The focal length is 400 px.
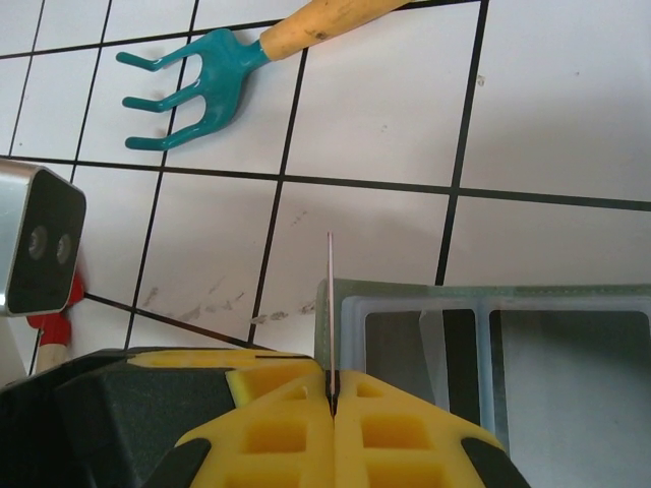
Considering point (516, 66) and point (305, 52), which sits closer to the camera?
point (516, 66)

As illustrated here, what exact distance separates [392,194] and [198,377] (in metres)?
0.134

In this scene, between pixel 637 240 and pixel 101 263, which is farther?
pixel 101 263

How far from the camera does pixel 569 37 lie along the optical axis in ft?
0.591

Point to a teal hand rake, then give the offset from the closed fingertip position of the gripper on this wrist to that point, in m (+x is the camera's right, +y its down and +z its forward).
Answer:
(223, 79), offset (-0.067, -0.142, 0.162)

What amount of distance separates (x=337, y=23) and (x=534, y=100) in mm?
111

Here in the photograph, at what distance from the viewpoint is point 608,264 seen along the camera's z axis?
16.4 centimetres

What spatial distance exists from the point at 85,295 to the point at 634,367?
332 mm

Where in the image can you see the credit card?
[331, 305]

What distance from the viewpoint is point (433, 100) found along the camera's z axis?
0.204 metres

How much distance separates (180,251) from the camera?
0.869ft

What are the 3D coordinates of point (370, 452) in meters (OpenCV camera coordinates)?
(0.007, 0.030, 0.060)

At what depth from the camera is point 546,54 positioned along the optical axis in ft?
0.602

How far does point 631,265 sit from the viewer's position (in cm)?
16.0

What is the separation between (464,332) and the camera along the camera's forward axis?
0.170 meters

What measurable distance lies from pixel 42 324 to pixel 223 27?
25.6cm

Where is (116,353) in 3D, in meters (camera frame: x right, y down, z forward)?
(-0.072, 0.036, 0.138)

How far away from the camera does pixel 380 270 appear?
8.07 inches

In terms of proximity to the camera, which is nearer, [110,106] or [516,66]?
[516,66]
